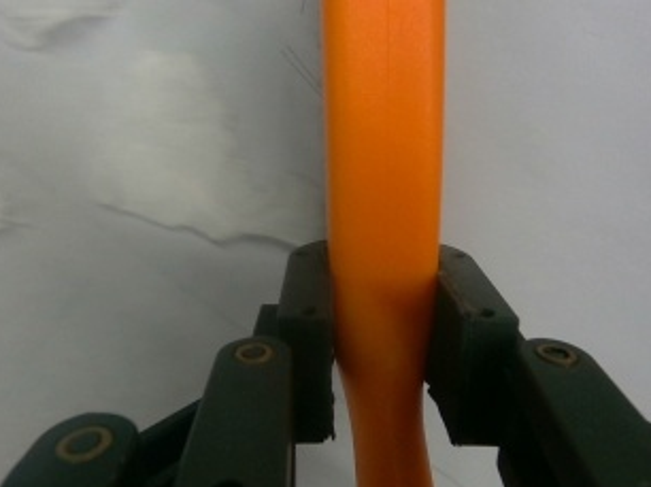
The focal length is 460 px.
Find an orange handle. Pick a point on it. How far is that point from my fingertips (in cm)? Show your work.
Where the fingertips would meet: at (371, 281), depth ≈ 11.2 cm
Orange handle: at (386, 160), depth ≈ 8.2 cm
Ahead = object depth - fingertip depth = 8.2 - 11.2 = -3.0 cm
Right of the fingertips ≈ 0.0 cm
Down from the fingertips ≈ -2.3 cm
Distance = √(ahead² + right² + down²) = √((-3.0)² + 0.0² + (-2.3)²) = 3.8 cm
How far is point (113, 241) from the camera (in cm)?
15.3
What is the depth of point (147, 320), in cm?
15.5
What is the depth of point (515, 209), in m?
0.164
